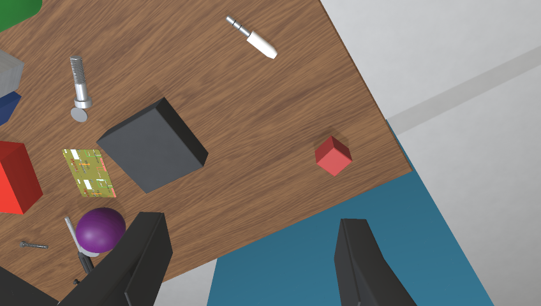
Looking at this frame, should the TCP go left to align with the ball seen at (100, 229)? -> Yes.
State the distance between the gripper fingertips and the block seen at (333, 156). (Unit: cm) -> 27 centimeters.
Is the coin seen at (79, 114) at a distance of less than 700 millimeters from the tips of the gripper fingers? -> Yes.
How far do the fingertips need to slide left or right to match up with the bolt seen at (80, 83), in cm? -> Left 22 centimeters.
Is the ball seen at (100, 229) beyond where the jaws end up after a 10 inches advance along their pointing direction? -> No.
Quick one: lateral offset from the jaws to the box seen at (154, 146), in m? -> Left 0.14 meters.
